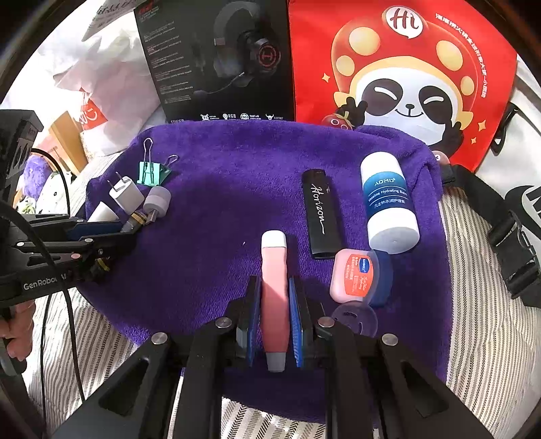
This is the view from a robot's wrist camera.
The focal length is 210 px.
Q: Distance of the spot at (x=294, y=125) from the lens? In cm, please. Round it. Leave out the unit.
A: 18
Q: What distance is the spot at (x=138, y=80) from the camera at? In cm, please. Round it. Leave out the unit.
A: 20
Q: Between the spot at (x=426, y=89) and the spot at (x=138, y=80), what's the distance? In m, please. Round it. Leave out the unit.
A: 0.36
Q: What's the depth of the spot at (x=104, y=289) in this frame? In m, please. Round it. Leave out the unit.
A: 0.13
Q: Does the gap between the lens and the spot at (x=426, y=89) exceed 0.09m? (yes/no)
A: yes
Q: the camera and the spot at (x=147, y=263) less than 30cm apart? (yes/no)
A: yes
